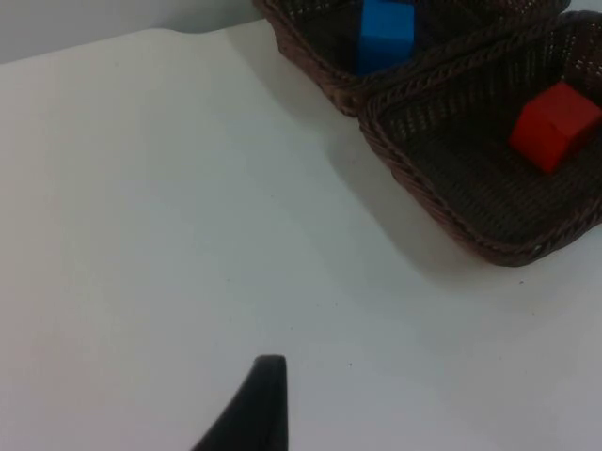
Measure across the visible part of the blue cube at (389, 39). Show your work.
Real span ≈ 4.9 cm
Opposite edges: (360, 37), (413, 41)
Apparent span = √((413 - 360)² + (41 - 37)²) = 53 px
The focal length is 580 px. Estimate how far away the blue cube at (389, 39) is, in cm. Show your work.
Depth = focal length × real span / apparent span = 580 × 4.9 / 53 = 53.6 cm
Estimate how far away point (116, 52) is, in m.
0.609
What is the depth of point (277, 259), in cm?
47.6
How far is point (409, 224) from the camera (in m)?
0.501
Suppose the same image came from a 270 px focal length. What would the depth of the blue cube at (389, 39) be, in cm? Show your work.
Depth = focal length × real span / apparent span = 270 × 4.9 / 53 = 25.0 cm
